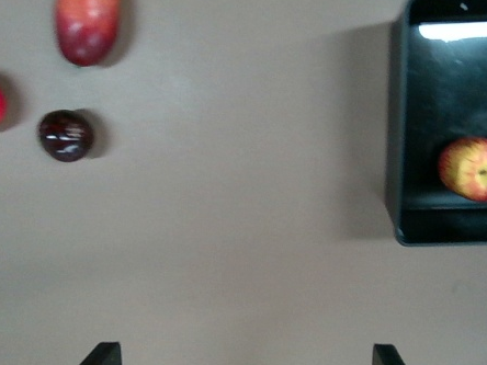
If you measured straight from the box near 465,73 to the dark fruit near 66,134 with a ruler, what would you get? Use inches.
18.0 inches.
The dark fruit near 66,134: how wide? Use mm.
60 millimeters.
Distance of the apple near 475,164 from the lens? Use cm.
44.5 centimeters.
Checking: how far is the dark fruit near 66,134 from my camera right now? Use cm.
47.5 centimeters.
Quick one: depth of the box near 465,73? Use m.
0.481 meters.
